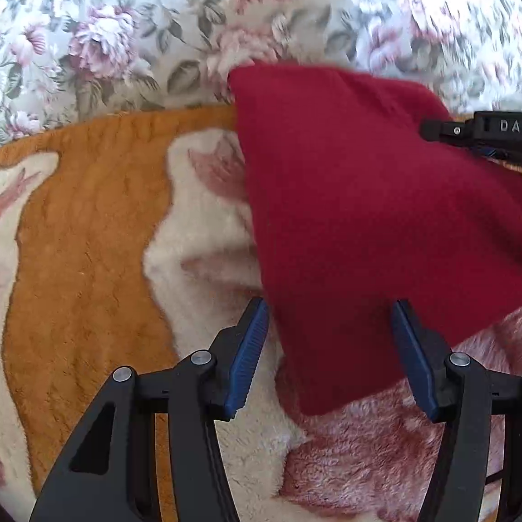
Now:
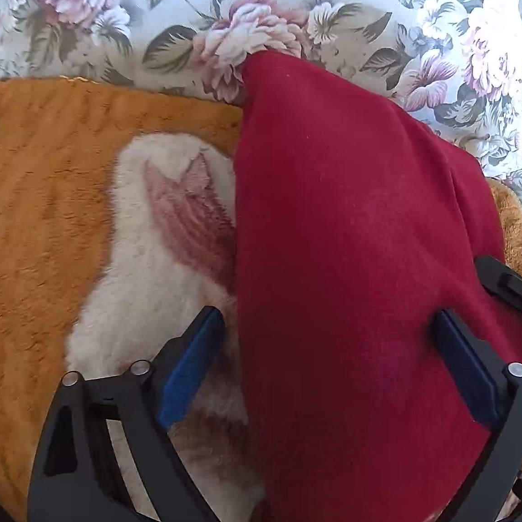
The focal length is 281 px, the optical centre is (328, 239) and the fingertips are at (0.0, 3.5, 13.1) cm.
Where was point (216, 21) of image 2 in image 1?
[210, 50]
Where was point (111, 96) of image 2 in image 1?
[151, 119]
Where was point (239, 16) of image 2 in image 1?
[225, 42]
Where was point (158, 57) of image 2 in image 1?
[177, 85]
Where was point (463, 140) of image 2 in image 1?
[435, 83]
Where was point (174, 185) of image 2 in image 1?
[210, 157]
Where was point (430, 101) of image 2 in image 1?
[390, 60]
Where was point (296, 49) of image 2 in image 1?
[272, 53]
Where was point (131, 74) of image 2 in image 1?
[161, 101]
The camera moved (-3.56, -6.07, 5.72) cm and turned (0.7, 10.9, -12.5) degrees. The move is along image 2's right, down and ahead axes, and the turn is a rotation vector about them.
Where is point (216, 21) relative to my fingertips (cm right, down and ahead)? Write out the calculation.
Match in image 1: (210, 50)
Lens distortion: too large to triangulate
Depth by eye ~ 13.4 cm
Right of the camera ~ -7.5 cm
Down from the camera ~ -14.7 cm
Offset = (right, down, depth) - fingertips = (-7.5, -14.7, 13.4) - (0.0, 3.5, 13.1) = (-7.5, -18.2, 0.3) cm
Is that point where the fingertips would close? no
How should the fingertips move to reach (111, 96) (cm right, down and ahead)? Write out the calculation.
Match in image 1: (151, 119)
Lens distortion: too large to triangulate
Depth by eye ~ 13.3 cm
Right of the camera ~ -15.2 cm
Down from the camera ~ -10.0 cm
Offset = (right, down, depth) - fingertips = (-15.2, -10.0, 13.3) - (0.0, 3.5, 13.1) = (-15.2, -13.5, 0.2) cm
Is that point where the fingertips would close? no
